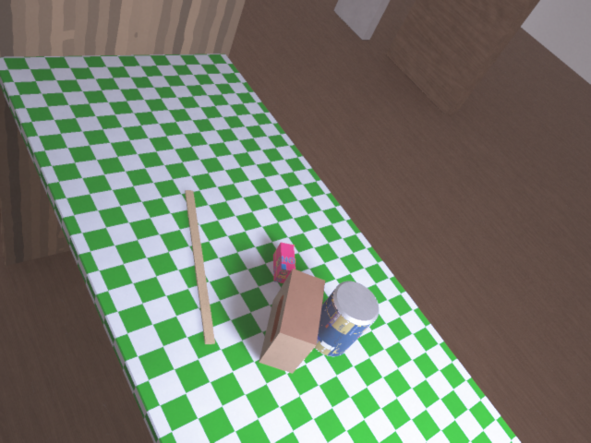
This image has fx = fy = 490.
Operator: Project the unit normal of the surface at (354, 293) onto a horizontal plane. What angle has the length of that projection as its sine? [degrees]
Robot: 0 degrees
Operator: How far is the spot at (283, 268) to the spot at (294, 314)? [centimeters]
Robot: 13 centimetres
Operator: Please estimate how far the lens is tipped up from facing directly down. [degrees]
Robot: 46 degrees
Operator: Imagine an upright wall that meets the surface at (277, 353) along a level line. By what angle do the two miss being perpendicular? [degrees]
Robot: 90 degrees
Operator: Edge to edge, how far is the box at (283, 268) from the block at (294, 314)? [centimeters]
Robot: 4 centimetres
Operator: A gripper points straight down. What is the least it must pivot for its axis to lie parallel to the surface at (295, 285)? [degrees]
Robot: 90 degrees
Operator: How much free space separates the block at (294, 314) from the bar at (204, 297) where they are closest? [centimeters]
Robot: 7 centimetres
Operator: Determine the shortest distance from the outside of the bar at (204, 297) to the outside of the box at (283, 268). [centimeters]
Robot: 12 centimetres
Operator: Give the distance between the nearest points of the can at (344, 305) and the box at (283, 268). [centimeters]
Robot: 7 centimetres
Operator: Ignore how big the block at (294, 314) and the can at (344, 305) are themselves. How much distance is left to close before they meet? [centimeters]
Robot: 1 centimetre
